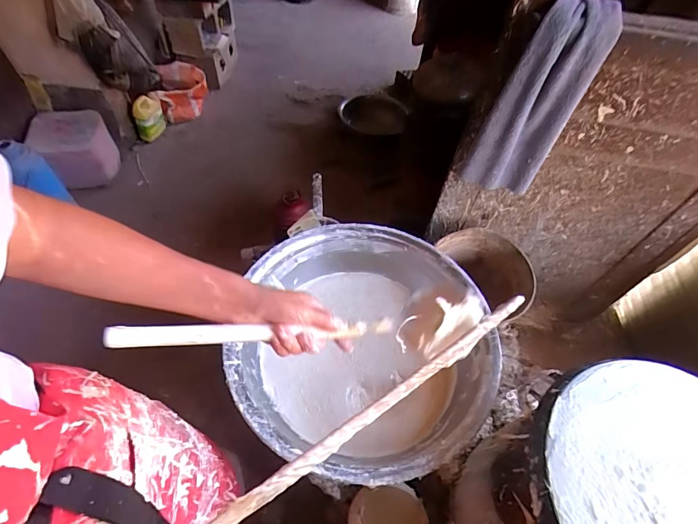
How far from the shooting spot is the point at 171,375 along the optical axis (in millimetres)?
1426

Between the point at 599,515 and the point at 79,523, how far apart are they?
0.561 metres

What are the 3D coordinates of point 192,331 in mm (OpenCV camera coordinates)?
(-162, 72, 410)

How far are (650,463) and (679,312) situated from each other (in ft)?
4.185

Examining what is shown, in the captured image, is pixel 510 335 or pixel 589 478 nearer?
pixel 589 478

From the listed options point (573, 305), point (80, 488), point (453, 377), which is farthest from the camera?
point (573, 305)

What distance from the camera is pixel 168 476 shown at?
1.599ft

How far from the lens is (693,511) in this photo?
0.493 meters

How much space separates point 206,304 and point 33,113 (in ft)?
7.968

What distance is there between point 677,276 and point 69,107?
117.02 inches

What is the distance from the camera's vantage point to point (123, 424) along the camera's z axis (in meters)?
0.428

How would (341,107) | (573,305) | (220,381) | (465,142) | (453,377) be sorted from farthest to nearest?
(341,107), (573,305), (220,381), (465,142), (453,377)

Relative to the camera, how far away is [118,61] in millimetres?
2050

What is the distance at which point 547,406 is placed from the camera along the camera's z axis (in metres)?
0.578

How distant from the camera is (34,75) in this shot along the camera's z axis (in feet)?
6.710

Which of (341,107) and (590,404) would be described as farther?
(341,107)

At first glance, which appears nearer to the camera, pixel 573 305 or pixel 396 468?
pixel 396 468

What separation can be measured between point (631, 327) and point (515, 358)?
605mm

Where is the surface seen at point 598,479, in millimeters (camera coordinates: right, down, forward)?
(322, 281, 511)

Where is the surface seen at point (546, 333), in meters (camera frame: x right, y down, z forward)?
(0.750, 0.273, 1.509)

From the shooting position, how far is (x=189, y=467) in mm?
546

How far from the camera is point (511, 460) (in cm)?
64.7

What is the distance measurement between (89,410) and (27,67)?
244.0cm
